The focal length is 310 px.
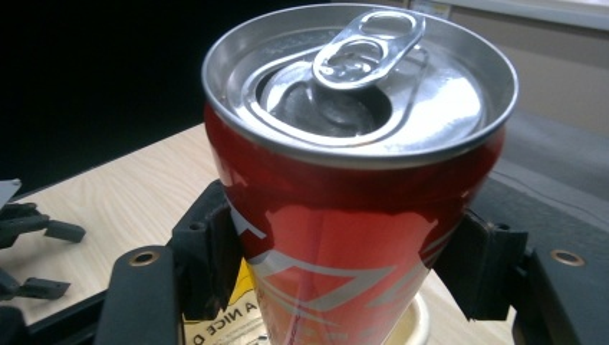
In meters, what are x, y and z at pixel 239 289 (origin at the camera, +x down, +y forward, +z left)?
(0.111, 0.295, 0.061)

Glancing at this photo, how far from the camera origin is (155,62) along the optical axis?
955mm

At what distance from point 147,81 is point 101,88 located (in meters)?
0.131

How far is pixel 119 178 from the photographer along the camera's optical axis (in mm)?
502

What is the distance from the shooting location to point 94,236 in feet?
1.365

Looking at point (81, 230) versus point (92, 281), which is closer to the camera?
point (92, 281)

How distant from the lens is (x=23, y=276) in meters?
0.370

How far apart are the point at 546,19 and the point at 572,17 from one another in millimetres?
75

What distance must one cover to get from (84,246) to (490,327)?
49.3cm

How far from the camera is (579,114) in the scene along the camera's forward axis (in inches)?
46.31

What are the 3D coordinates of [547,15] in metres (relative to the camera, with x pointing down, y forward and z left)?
(-0.557, 1.098, -0.864)

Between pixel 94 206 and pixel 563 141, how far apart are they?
2128 millimetres

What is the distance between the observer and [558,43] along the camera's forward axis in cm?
112.5

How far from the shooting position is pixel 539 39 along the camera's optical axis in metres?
1.156

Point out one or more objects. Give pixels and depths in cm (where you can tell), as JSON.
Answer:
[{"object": "yellow label", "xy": [236, 319], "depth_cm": 31.0}, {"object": "red can", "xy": [345, 237]}]

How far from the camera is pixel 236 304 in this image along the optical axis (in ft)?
0.996

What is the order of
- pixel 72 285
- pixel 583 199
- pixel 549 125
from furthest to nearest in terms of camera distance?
pixel 549 125, pixel 583 199, pixel 72 285

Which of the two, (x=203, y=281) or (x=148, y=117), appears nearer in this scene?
(x=203, y=281)
